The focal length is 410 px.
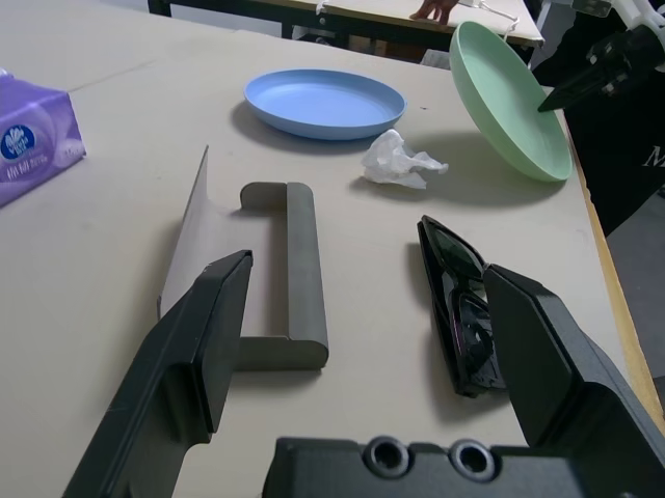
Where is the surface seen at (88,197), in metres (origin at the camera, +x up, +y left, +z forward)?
(0.044, 0.197, 0.329)

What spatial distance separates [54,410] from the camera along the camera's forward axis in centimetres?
19.8

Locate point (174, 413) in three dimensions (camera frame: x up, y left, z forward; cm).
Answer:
(-3.2, 3.1, 7.9)

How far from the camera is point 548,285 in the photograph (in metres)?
0.306

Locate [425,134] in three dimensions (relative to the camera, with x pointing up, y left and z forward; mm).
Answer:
(143, -114, 494)

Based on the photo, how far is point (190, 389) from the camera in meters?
0.081

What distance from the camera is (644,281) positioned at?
1496 mm

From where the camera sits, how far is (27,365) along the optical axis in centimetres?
21.4

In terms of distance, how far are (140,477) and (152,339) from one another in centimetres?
2.5

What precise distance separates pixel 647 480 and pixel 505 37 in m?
1.197

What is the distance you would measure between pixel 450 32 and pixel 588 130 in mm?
451

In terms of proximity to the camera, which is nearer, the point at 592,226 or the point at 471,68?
the point at 592,226

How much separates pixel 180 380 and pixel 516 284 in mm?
83

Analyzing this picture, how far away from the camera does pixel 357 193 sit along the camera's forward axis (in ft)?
1.237

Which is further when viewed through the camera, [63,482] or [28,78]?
[28,78]

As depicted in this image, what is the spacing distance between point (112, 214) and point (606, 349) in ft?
1.201

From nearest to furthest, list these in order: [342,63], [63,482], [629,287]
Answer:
[63,482] → [342,63] → [629,287]

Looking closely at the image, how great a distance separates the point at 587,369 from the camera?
3.07 inches

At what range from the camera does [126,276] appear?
26.9cm

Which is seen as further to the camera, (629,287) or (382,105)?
(629,287)

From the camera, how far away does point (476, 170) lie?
0.435m

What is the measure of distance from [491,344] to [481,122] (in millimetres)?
235

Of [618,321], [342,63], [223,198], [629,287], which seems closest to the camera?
[618,321]
